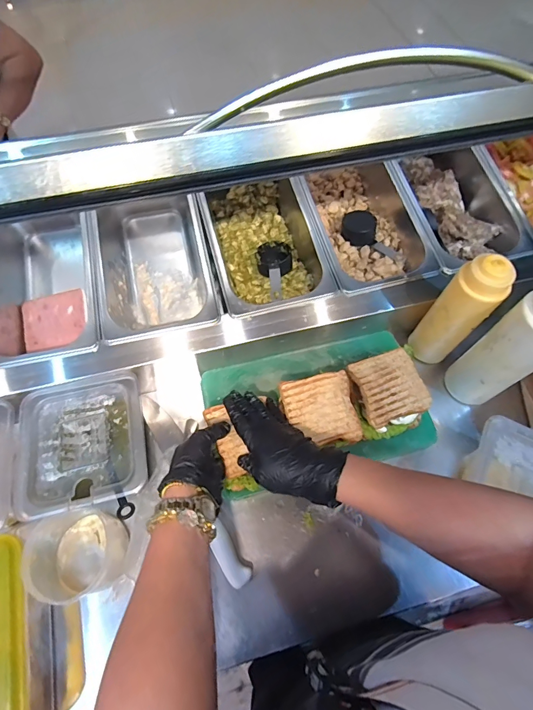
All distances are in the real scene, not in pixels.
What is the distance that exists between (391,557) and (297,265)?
1.566ft

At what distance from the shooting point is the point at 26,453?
0.496 m

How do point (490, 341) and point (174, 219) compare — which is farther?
point (174, 219)

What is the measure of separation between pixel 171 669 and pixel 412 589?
0.370 meters

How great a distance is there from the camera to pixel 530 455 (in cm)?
50.6

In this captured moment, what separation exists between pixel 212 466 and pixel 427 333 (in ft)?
1.334

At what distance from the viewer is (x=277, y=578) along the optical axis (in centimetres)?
51.4

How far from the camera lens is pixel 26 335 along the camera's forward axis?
63.0cm

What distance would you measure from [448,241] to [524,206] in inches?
6.59

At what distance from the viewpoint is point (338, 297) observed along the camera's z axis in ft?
1.934

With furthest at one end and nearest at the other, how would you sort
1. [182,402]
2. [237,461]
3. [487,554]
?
[182,402] > [237,461] > [487,554]

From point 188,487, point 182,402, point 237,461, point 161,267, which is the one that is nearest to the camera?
point 188,487

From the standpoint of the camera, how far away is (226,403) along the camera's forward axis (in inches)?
20.20

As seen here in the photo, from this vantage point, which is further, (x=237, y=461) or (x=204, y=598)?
(x=237, y=461)

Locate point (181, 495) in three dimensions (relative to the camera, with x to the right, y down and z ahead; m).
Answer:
(-0.088, 0.146, 0.395)

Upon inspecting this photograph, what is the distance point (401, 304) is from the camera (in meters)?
0.608

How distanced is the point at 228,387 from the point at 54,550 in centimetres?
32.8

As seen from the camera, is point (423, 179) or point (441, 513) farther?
point (423, 179)

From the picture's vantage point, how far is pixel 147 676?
0.268 meters

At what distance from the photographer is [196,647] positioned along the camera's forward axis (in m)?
0.297

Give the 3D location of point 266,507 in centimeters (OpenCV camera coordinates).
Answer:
(0.0, 22.7, 56.4)

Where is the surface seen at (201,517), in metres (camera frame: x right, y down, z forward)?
(-0.067, 0.167, 0.391)

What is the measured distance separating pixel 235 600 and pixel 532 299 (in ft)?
1.751
